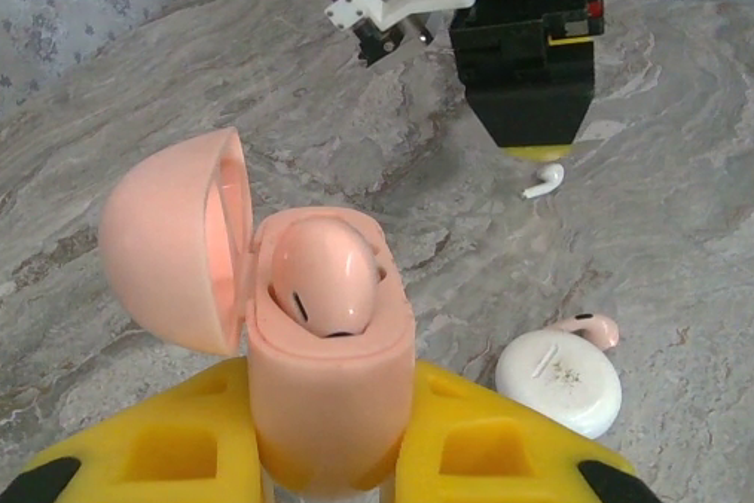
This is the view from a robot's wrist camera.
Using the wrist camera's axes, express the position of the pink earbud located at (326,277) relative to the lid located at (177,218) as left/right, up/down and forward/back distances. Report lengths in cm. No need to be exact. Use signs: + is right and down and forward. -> (2, 1, 0)
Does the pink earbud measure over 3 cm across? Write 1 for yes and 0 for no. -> 0
